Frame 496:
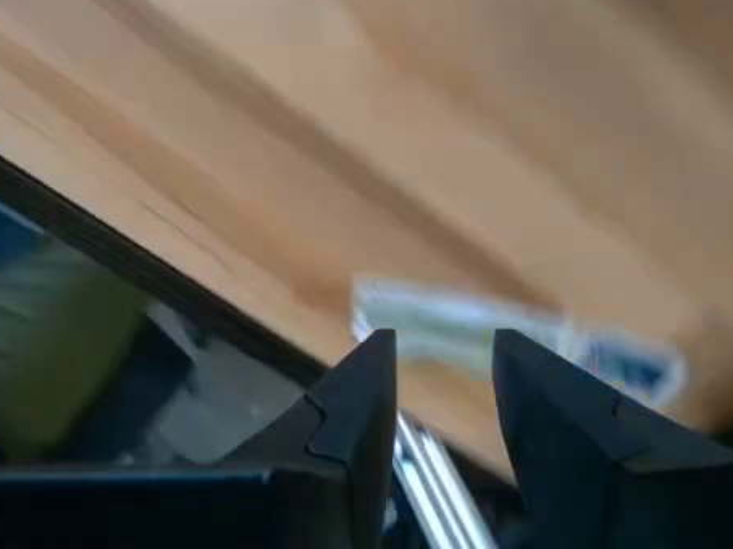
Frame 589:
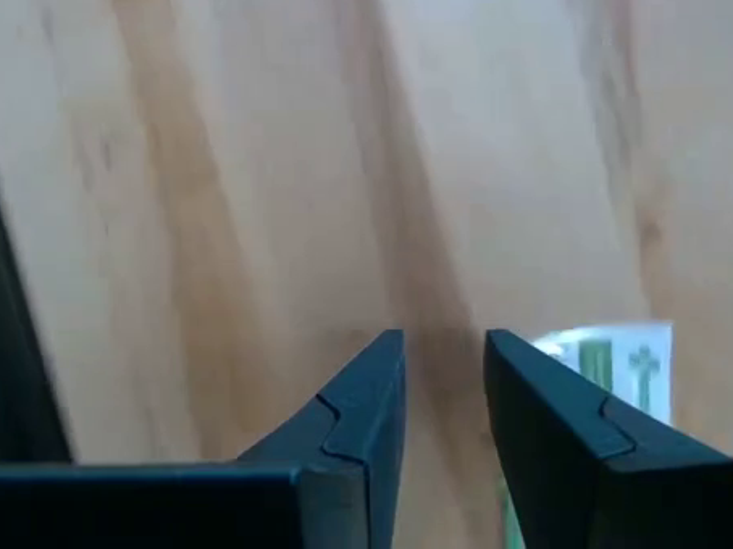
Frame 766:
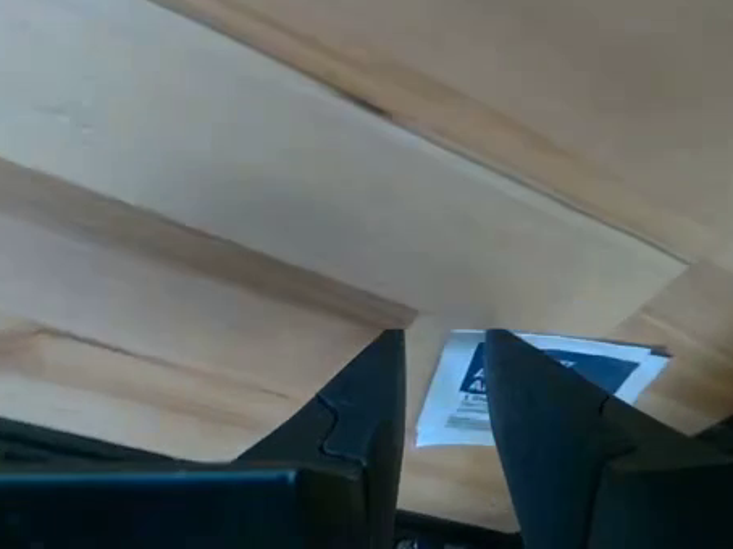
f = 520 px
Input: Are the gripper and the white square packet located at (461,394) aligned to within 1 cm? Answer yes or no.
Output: no
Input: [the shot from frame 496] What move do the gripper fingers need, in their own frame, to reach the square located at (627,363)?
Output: 9 cm to the right; 6 cm down; 10 cm forward
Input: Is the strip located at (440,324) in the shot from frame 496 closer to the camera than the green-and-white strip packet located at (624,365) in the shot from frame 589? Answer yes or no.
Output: no
